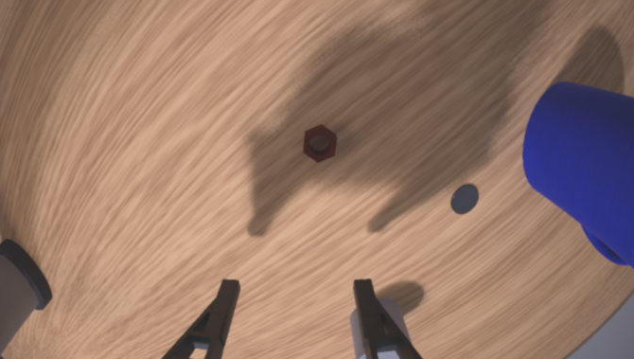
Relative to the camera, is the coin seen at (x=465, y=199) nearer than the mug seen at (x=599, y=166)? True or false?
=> false
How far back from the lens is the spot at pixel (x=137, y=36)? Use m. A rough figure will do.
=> 0.12
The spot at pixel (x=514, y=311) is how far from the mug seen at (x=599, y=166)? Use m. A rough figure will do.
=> 0.20
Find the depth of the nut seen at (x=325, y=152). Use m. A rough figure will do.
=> 0.14
